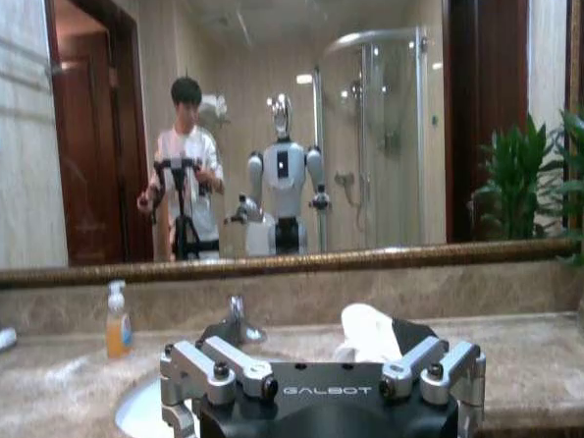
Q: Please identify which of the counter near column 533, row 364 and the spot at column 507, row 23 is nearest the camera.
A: the counter near column 533, row 364
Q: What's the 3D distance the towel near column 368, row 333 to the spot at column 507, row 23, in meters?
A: about 1.535 m
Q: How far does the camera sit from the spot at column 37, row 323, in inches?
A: about 42.3 in
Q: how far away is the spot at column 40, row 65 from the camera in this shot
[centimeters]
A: about 161.2 cm
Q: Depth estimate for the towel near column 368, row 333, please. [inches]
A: about 29.5 in
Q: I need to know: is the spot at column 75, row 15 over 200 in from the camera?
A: no
